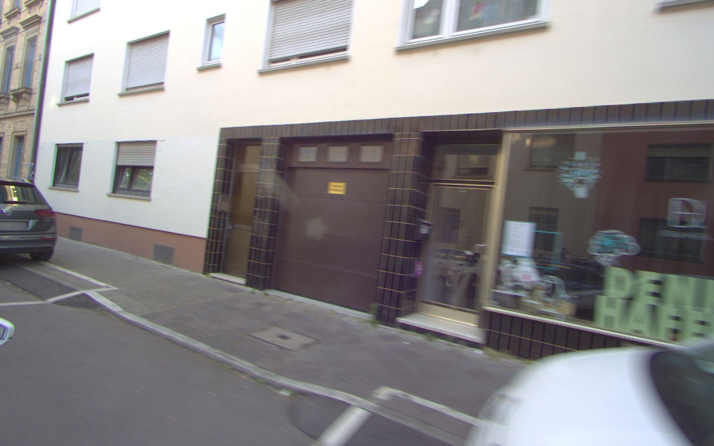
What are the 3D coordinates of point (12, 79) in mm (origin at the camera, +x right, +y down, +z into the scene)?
(-14043, -6002, 14881)

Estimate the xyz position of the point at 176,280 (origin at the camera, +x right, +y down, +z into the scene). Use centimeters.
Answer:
(-369, 93, 742)

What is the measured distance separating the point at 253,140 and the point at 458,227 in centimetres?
456

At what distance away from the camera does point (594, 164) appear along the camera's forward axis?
4.84 meters

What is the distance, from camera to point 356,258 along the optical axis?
6308 mm

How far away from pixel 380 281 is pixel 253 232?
9.62ft

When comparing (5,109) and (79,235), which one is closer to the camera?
(79,235)

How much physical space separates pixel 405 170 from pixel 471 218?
2.34 metres

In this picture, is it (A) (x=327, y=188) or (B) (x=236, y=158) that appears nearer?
(A) (x=327, y=188)

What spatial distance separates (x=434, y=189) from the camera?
5986 millimetres

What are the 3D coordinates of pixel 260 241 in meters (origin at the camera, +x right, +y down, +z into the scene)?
(-1.90, 0.15, 7.13)

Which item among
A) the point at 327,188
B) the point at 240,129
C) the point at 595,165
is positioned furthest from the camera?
the point at 240,129

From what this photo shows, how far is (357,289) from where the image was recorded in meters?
6.28

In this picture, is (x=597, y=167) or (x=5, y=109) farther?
(x=5, y=109)

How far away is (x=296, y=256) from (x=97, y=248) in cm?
718

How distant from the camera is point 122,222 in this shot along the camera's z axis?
388 inches

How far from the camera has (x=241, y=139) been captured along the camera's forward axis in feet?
24.8

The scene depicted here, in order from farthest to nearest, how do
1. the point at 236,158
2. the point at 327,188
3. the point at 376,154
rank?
the point at 236,158, the point at 327,188, the point at 376,154

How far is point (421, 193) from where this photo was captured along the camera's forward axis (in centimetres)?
576

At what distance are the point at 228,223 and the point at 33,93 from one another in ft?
38.2

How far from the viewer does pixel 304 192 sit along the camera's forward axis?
276 inches

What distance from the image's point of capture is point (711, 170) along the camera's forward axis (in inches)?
167

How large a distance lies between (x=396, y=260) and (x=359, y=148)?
2.06 meters
